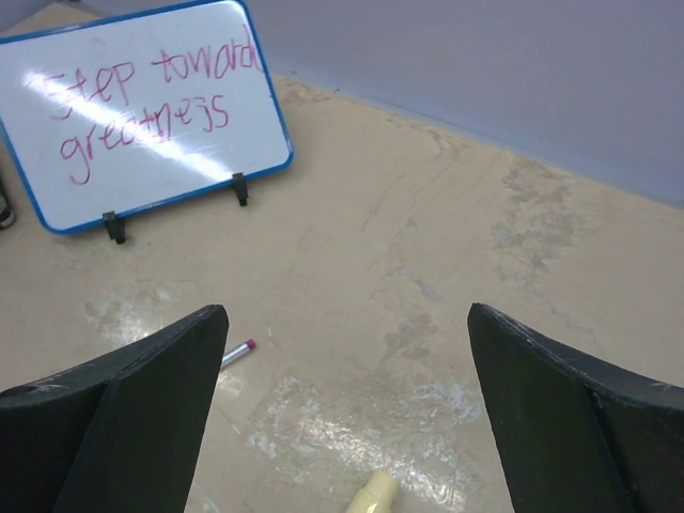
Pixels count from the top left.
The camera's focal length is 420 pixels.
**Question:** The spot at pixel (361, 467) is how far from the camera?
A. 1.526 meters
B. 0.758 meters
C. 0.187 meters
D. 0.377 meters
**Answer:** D

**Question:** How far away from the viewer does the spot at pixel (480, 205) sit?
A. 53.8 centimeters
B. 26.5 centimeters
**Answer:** A

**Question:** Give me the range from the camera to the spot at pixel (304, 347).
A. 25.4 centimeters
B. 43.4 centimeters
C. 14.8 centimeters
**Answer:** B

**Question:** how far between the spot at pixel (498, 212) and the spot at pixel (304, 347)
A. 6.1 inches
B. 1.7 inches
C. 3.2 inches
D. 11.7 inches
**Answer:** D

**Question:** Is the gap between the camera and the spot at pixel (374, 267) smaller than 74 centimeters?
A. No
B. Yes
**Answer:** B

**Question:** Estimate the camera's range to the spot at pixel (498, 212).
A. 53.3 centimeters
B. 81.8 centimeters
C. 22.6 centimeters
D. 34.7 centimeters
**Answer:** A

